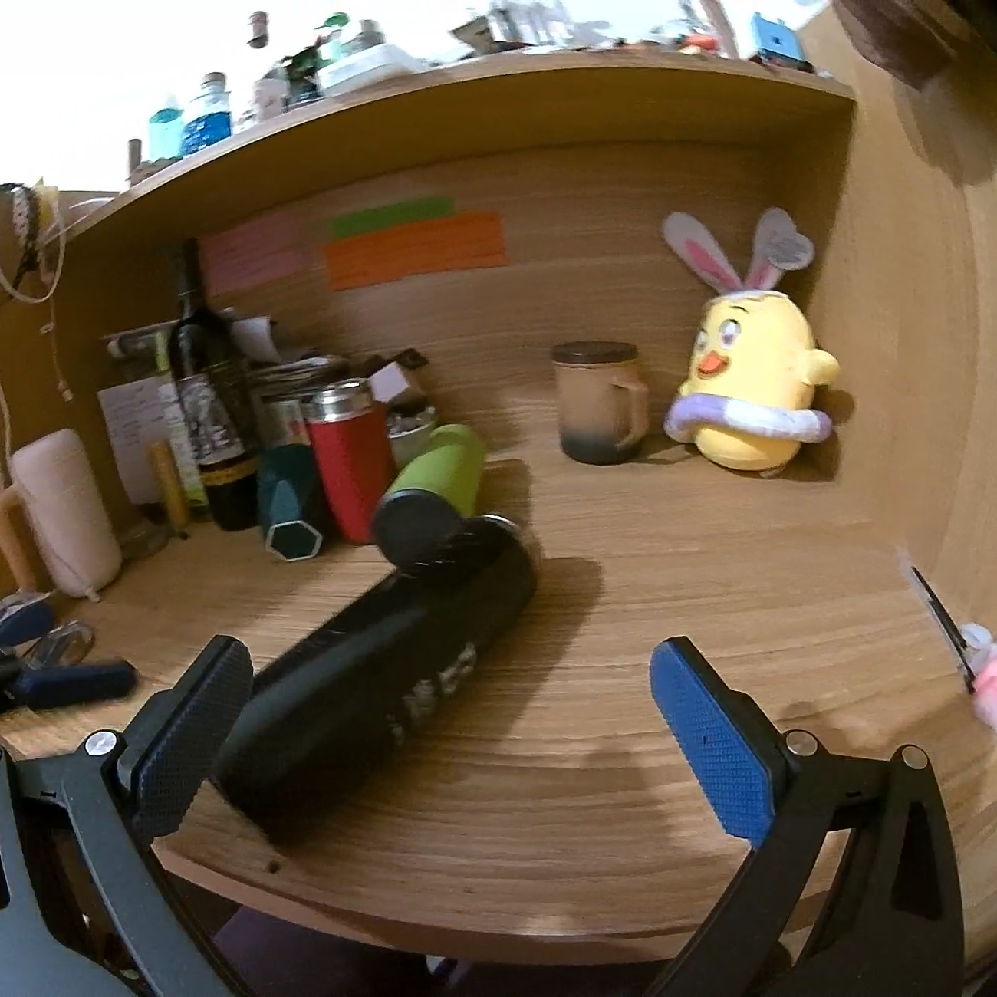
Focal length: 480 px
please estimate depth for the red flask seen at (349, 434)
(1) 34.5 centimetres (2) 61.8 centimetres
1
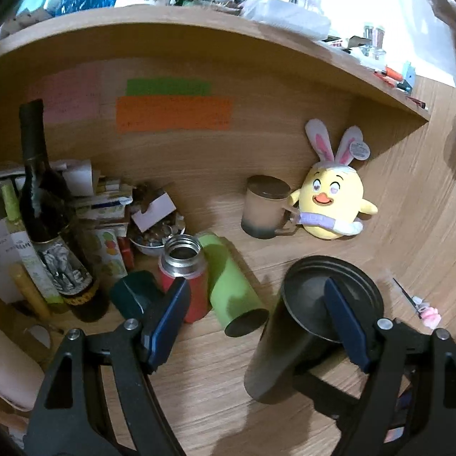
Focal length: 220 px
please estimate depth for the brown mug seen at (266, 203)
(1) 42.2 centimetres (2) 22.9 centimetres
1
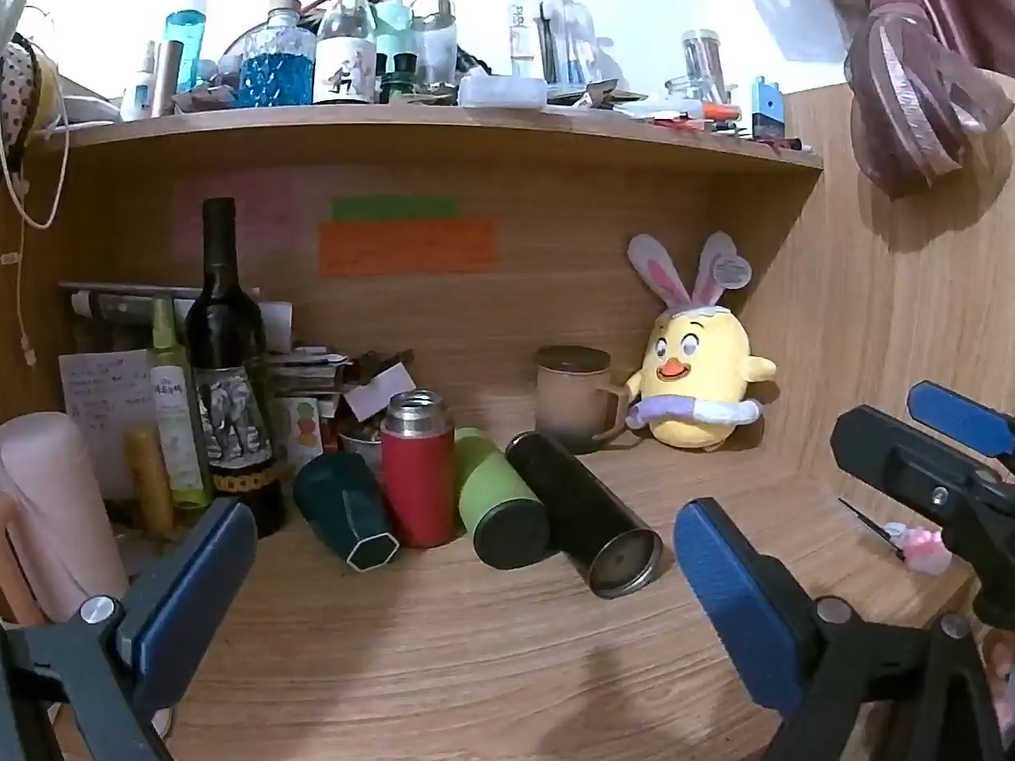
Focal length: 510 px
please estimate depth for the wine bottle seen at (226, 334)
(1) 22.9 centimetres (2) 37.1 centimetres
2
